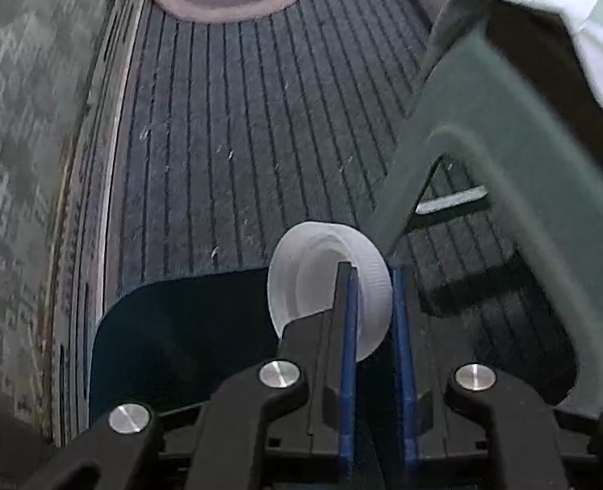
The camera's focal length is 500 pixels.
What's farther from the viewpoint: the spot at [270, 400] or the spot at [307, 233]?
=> spot at [307, 233]
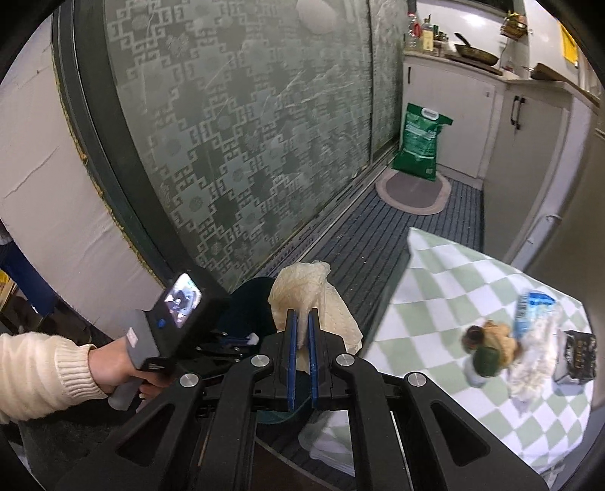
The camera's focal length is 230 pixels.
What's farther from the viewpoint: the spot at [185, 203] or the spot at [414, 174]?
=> spot at [414, 174]
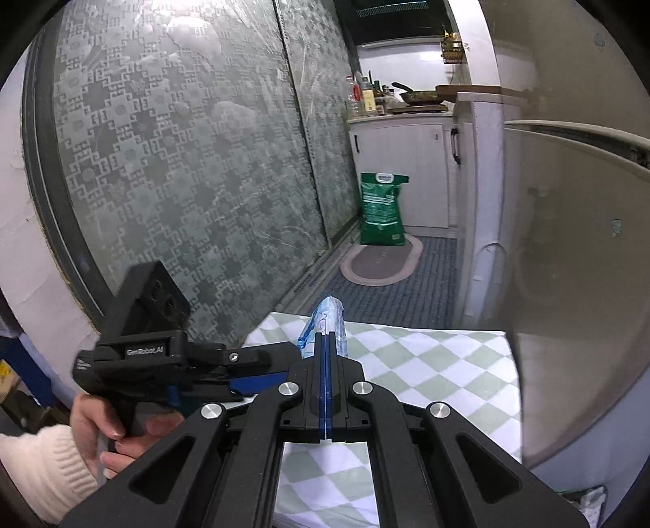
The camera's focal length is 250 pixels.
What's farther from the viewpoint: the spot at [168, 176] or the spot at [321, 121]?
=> spot at [321, 121]
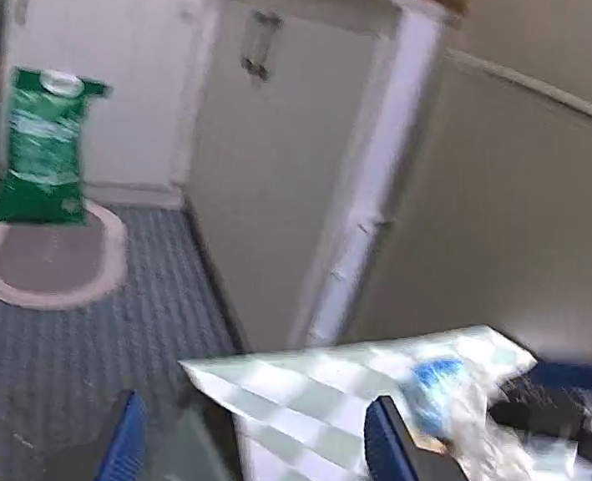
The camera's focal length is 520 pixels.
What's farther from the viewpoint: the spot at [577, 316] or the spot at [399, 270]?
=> spot at [399, 270]
